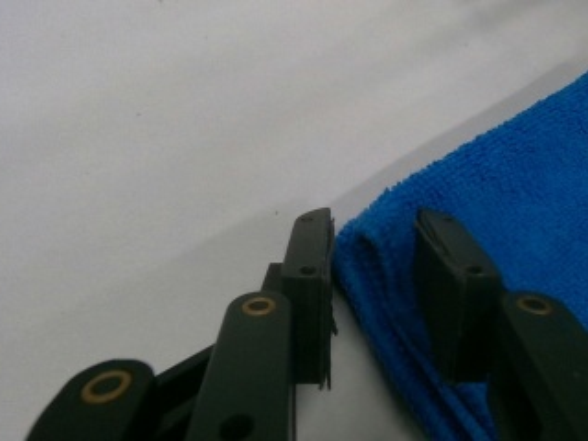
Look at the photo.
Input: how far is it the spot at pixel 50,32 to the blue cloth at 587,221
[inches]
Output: ~7 inches
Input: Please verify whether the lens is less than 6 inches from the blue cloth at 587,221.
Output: yes
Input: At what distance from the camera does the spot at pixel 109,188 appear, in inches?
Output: ~5 inches
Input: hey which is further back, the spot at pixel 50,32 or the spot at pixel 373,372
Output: the spot at pixel 50,32
